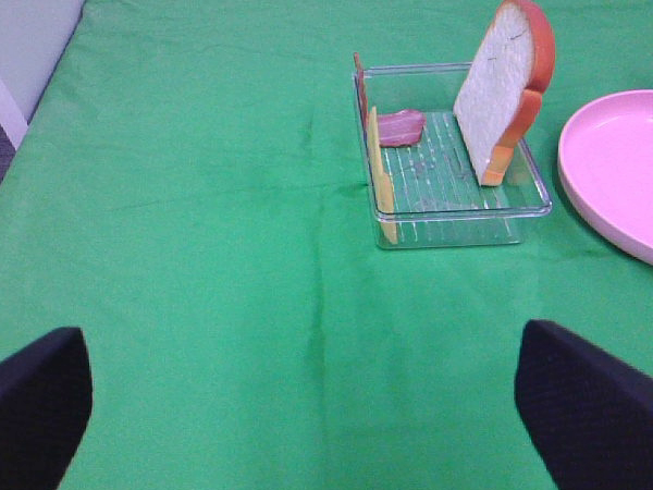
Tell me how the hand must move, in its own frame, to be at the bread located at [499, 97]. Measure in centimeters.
16.7 cm right, then 0.9 cm up, then 34.9 cm forward

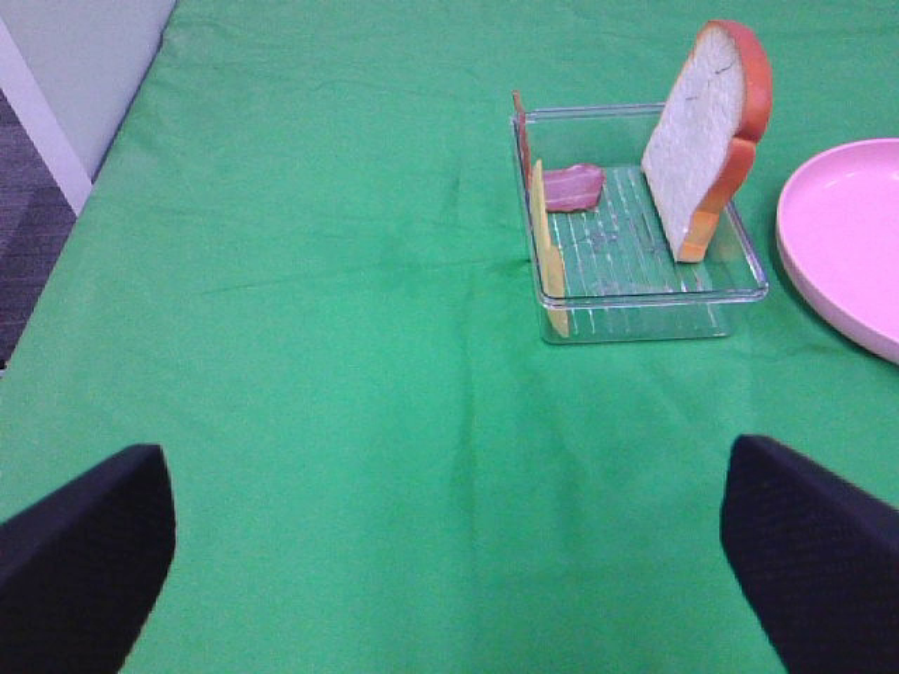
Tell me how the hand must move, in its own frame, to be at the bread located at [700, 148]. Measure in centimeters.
16.7 cm right, then 0.9 cm up, then 34.9 cm forward

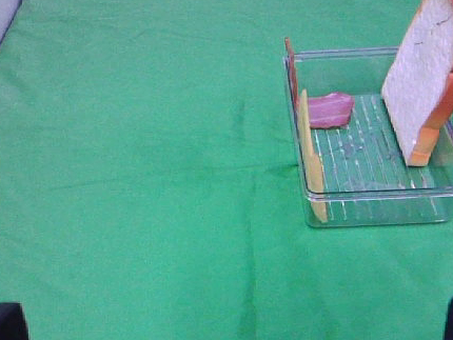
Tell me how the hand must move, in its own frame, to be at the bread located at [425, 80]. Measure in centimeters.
16.7 cm right, then 0.9 cm up, then 34.9 cm forward

